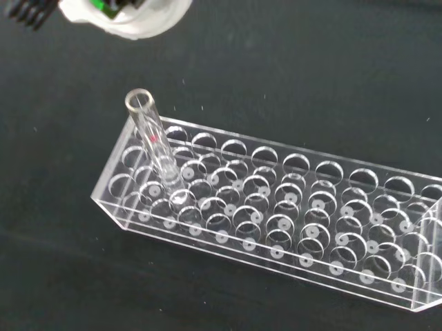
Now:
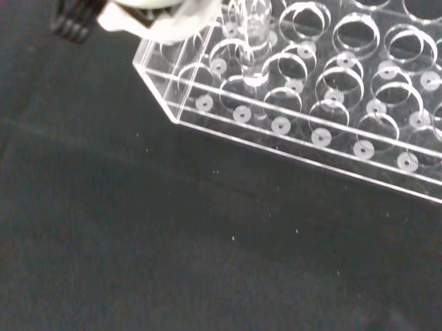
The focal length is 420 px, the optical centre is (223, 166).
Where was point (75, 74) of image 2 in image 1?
[56, 199]
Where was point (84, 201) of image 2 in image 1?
[58, 289]
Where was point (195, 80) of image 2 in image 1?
[138, 200]
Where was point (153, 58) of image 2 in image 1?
[104, 195]
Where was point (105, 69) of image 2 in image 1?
[77, 194]
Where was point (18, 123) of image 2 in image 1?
[14, 235]
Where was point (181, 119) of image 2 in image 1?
[128, 227]
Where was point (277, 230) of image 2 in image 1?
[193, 303]
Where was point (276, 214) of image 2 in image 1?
[192, 291]
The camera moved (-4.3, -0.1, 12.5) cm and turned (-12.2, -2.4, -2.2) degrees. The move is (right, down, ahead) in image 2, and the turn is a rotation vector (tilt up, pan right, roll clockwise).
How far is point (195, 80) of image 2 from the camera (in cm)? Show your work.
Match in image 1: (138, 200)
Lens distortion: small
Corrected for the turn = (138, 200) rotated by (12.2, 2.4, 2.2) degrees = (156, 107)
Shift in x = 156 - 195 = -39 px
Pixels from centre = 156 - 223 = -67 px
Depth = (focal length · move right - pixels from centre · move ahead) / shift = (420 · (-4.3) - (-67) · 12.5) / (-39) = (-1806 - (-837.5)) / (-39) = -968.5 / (-39) = 24.8 cm
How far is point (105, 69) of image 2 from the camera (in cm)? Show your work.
Match in image 1: (77, 194)
Lens distortion: small
Corrected for the turn = (77, 194) rotated by (12.2, 2.4, 2.2) degrees = (96, 99)
Shift in y = 99 - 69 = 30 px
Pixels from centre = 99 - 166 = -67 px
Depth = (focal length · move down - pixels from centre · move ahead) / shift = (420 · (-0.1) - (-67) · 12.5) / 30 = (-42 - (-837.5)) / 30 = 795.5 / 30 = 26.5 cm
